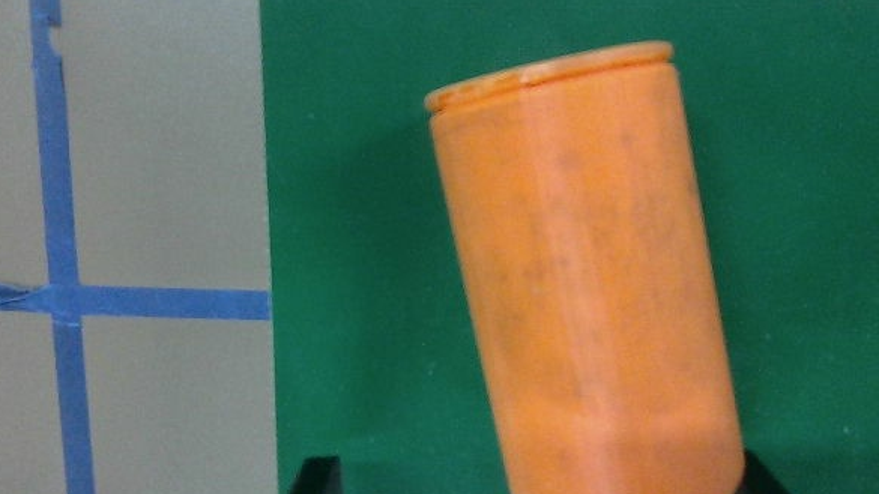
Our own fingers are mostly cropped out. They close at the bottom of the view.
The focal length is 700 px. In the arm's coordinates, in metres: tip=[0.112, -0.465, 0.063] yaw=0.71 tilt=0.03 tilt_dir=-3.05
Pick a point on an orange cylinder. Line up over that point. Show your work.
Orange cylinder: at (565, 164)
Where the gripper would land: (524, 476)
Error right in the picture ≈ 0.006 m
Error up in the picture ≈ 0.071 m
Picture right, in the arm's axes = (cos(yaw), sin(yaw)) = (cos(0.71), sin(0.71)) = (0.758, 0.652)
Picture up, in the arm's axes = (-sin(yaw), cos(yaw)) = (-0.652, 0.758)
Move = error right × picture right + error up × picture up = 0.006 × (0.758, 0.652) + 0.071 × (-0.652, 0.758) = (-0.042, 0.058) m
Target = tip + move = (0.112, -0.465) + (-0.042, 0.058) = (0.070, -0.407) m
Distance to move = √((-0.042)² + 0.058²) = 0.072 m
Lined up to begin with (within 0.02 m)? 0.072 ≥ 0.02, so no
